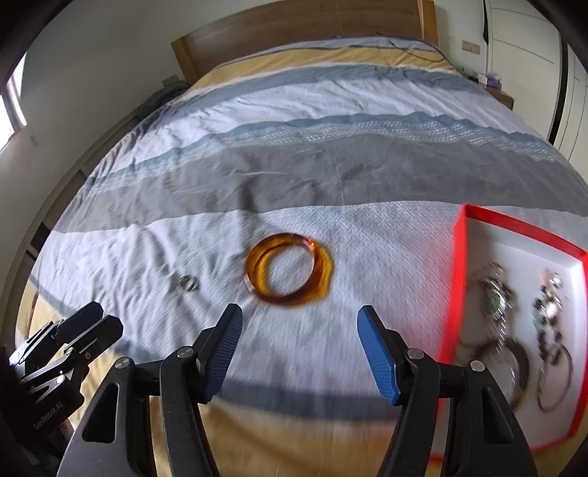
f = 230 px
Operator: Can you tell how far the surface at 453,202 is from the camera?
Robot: Around 20.4 centimetres
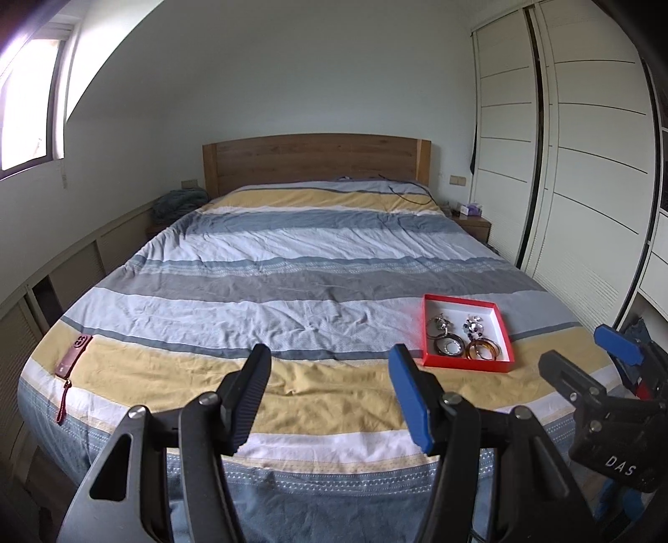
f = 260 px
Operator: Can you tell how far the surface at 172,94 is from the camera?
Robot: Around 144.7 centimetres
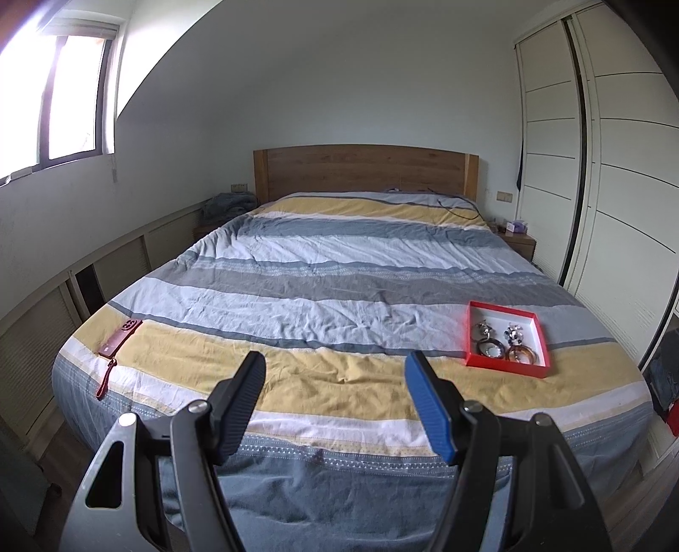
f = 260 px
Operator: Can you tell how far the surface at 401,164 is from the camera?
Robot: Around 184.3 centimetres
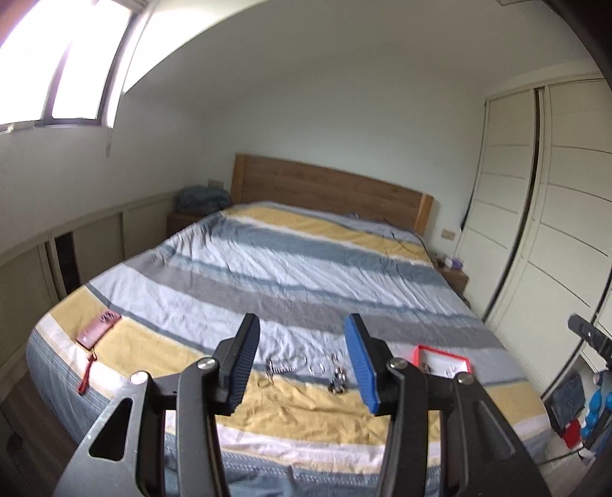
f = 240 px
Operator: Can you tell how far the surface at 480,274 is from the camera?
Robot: Around 166.1 centimetres
